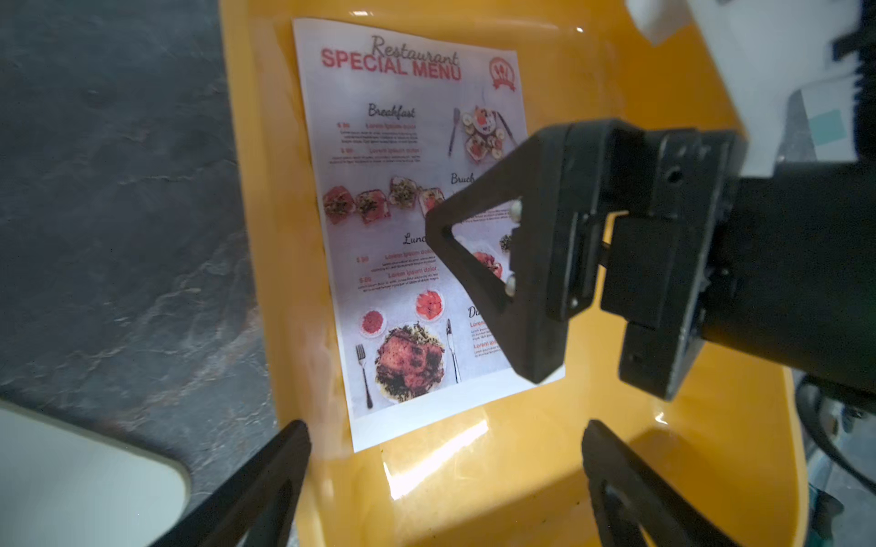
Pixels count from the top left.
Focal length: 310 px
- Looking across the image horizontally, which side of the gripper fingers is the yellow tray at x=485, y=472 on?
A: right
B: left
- A
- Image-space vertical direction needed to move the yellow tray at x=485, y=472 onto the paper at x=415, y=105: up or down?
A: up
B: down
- A
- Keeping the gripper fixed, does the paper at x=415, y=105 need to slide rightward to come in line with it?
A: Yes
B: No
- A
